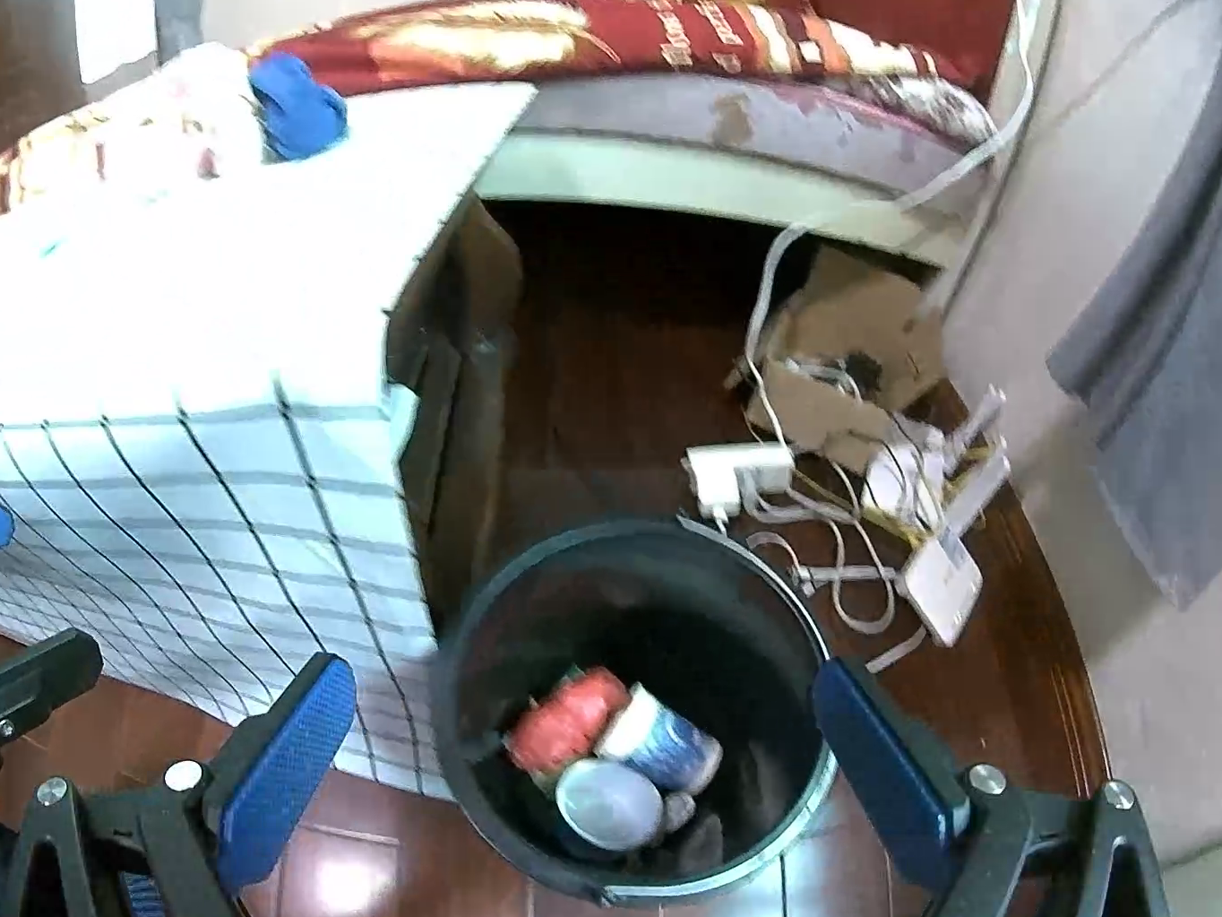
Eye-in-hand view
point-to-point distance the black round trash bin @ (792, 626)–the power strip @ (738, 469):
0.354 metres
point-to-point distance the red-orange can @ (568, 720)–the bed @ (711, 90):
0.711 metres
point-to-point distance the pale cup @ (608, 805)–the white box @ (944, 585):
0.497 metres
the power strip @ (738, 469) width across:
0.084 metres
the pale cup @ (608, 805) distance from viewpoint:
0.388 metres
